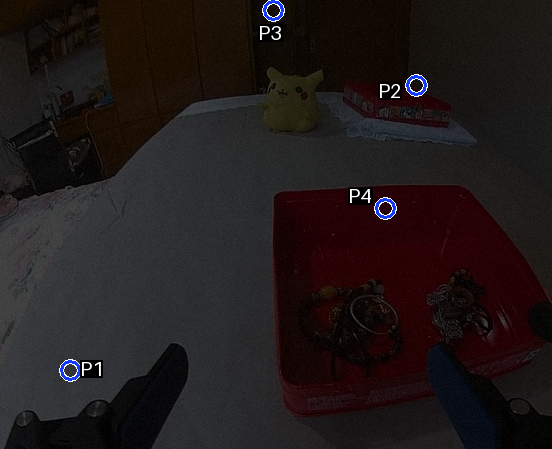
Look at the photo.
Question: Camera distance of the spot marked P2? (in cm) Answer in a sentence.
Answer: That's 217.3 centimeters.

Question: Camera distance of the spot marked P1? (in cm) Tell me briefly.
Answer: About 23.7 centimeters from the camera.

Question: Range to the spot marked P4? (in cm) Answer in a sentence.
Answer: It's 35.0 centimeters away.

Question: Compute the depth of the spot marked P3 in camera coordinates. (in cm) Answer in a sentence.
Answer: It's roughly 179.8 centimeters from the lens.

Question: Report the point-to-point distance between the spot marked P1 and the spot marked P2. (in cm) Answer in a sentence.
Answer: My estimate is 276.0 centimeters.

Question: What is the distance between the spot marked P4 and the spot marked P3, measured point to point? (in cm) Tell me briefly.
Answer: ~214.9 centimeters

